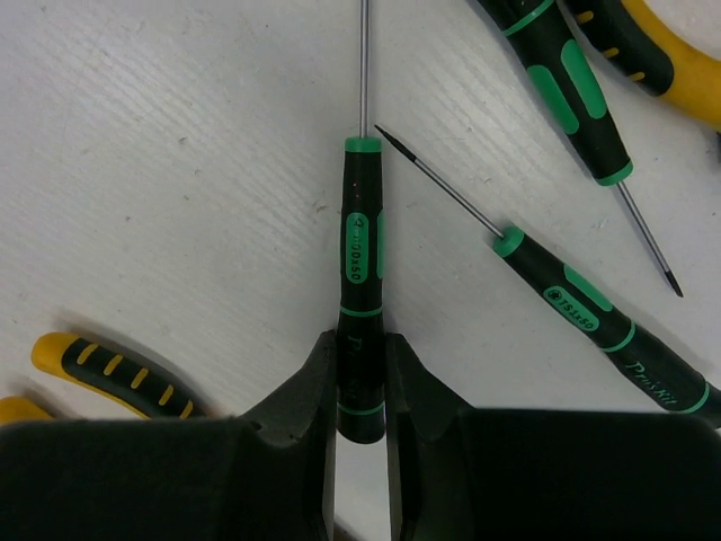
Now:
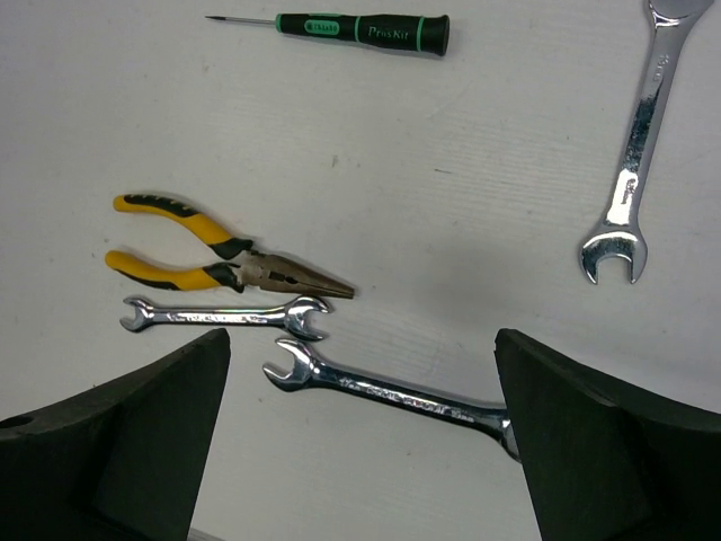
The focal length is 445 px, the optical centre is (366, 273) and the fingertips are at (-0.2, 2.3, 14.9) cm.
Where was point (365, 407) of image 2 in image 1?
out of view
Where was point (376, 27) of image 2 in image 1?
[643, 368]
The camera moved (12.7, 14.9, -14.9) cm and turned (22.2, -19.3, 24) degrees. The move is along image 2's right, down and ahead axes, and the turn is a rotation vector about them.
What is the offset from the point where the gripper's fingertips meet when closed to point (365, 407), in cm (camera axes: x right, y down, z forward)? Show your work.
In image 1: out of view, so can't triangulate
Depth by eye ≈ 26.8 cm
Right of the camera = (x - centre x) · depth / focal length = (365 - 366) · 26.8 / 445 = -0.1 cm
Down from the camera = (y - centre y) · depth / focal length = (407 - 273) · 26.8 / 445 = 8.1 cm
Offset = (right, down, depth) - fingertips = (-0.1, 8.1, 26.8) - (-0.2, 2.3, 14.9) = (0.1, 5.8, 11.9) cm
Between the fingers? no
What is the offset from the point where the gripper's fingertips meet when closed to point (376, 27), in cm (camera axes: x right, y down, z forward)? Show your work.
In image 1: (643, 368)
Lens distortion: small
Corrected for the turn = (643, 368) rotated by (-22.2, 19.3, -24) degrees = (1063, 406)
Parallax in x = 1063 - 376 = 687 px
Pixels from centre = 1063 - 366 = 697 px
Depth = (focal length · move right - pixels from centre · move ahead) / parallax = (445 · 12.7 - 697 · (-14.9)) / 687 = (5651.5 - (-10385.3)) / 687 = 16036.8 / 687 = 23.3 cm
Right of the camera = (x - centre x) · depth / focal length = (376 - 366) · 23.3 / 445 = 0.5 cm
Down from the camera = (y - centre y) · depth / focal length = (27 - 273) · 23.3 / 445 = -12.9 cm
Offset = (right, down, depth) - fingertips = (0.5, -12.9, 23.3) - (-0.2, 2.3, 14.9) = (0.7, -15.2, 8.4) cm
Between the fingers? no
